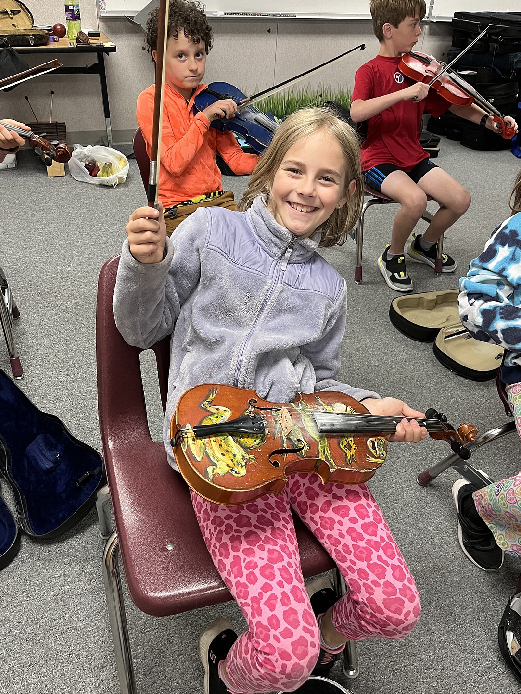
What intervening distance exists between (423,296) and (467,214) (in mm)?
1163

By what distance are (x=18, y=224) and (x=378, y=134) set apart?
5.63 ft

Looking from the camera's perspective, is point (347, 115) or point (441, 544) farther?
point (347, 115)

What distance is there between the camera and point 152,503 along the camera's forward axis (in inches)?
39.4

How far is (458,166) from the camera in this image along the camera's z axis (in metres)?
4.00

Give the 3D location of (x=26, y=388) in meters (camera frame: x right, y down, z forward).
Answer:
(-0.73, 0.13, 1.85)

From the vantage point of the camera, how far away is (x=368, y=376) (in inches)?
80.1

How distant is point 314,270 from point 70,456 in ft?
2.53

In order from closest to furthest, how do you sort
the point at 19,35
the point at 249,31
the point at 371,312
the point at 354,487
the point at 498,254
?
the point at 354,487 → the point at 498,254 → the point at 371,312 → the point at 19,35 → the point at 249,31

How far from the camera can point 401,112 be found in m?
2.42

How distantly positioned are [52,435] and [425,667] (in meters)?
0.99

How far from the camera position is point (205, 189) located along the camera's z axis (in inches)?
81.2

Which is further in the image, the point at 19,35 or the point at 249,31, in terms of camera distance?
the point at 249,31

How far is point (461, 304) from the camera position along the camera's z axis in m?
1.29

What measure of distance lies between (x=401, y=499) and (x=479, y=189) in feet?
8.64

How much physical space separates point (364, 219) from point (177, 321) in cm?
236

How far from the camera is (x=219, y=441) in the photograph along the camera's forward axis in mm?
888

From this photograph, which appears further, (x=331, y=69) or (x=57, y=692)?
(x=331, y=69)

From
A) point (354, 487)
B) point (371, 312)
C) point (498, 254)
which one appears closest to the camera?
point (354, 487)

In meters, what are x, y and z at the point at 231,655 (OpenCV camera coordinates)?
(-0.05, 0.51, 0.99)

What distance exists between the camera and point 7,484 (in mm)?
1516

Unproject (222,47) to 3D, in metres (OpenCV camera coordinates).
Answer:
(-0.25, -1.96, 3.93)

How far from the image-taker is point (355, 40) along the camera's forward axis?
4222 millimetres
